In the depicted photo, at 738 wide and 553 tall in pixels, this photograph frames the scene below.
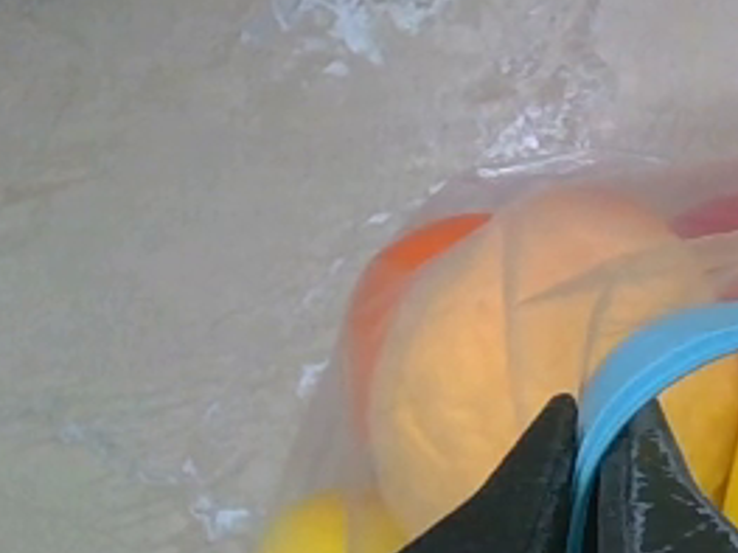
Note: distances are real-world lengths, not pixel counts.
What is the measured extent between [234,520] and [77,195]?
4.69 inches

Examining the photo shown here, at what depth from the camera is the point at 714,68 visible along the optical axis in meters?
0.360

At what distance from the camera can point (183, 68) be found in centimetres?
41.9

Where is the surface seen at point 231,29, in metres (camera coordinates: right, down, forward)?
(-0.043, -0.082, 0.417)

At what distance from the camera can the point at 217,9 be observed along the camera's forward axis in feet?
1.379

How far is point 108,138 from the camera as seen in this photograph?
0.423 metres

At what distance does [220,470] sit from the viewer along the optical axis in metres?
0.386

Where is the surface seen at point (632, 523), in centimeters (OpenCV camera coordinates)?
(2.1, 2.0, 9.7)

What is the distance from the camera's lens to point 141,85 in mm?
423

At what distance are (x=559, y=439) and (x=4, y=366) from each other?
324 mm

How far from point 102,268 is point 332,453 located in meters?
0.099

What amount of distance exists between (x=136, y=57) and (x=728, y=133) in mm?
199

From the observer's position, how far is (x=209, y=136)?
16.19 inches

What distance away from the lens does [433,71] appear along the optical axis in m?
0.391

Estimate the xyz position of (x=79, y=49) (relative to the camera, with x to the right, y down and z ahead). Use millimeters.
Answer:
(-93, -77, 434)

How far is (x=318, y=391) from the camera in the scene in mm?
380

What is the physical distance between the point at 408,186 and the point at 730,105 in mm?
104
